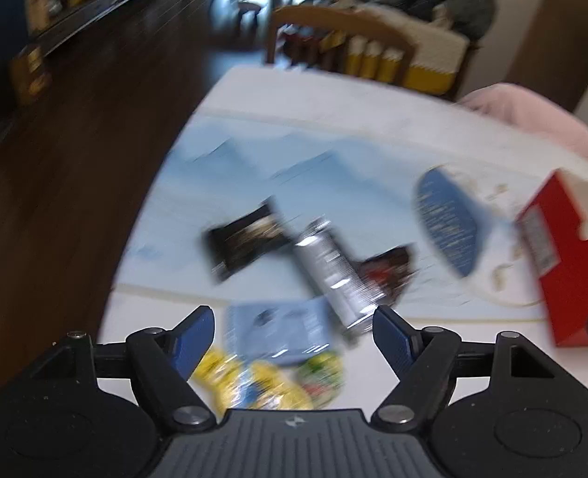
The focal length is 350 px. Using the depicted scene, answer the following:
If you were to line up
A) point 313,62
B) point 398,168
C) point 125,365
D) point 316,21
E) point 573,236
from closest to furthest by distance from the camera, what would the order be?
point 125,365, point 573,236, point 398,168, point 316,21, point 313,62

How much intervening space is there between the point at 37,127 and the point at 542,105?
7.288 feet

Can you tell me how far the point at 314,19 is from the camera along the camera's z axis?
0.85 meters

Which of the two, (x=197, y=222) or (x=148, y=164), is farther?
(x=148, y=164)

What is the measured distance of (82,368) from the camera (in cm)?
7.1

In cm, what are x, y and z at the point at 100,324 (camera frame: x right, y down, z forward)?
(-61.4, 27.7, 97.1)

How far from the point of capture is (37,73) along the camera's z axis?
1503 millimetres

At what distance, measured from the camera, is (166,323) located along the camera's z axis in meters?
0.28

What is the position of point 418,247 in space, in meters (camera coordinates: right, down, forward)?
(0.140, 0.010, 0.380)

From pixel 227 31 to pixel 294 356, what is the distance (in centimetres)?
294.0

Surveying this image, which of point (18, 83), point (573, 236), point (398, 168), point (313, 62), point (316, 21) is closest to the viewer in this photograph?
point (573, 236)

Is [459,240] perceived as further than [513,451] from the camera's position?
Yes

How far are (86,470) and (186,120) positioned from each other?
1.82m

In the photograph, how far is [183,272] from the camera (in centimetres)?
31.1

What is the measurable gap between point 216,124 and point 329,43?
1778 mm

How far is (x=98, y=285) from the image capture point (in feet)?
3.44

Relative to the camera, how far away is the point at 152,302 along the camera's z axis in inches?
11.27

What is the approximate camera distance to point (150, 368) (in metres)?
0.08

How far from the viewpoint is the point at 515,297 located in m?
0.36

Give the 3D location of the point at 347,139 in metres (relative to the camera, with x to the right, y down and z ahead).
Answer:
(0.077, -0.141, 0.482)

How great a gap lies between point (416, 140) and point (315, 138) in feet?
0.56

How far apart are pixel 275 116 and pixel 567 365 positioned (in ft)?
1.71

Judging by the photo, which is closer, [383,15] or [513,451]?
[513,451]
